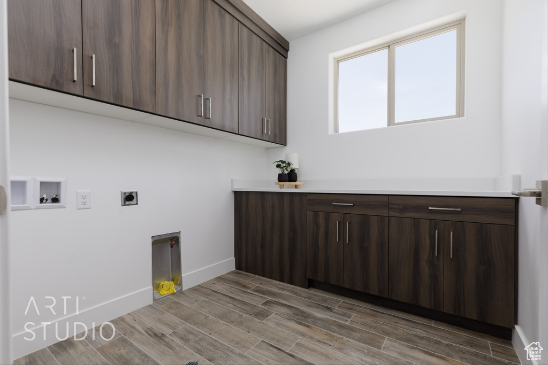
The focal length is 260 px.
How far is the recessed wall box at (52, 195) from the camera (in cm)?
154.7
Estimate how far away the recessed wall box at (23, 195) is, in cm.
143.3
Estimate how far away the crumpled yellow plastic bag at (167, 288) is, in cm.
215.0
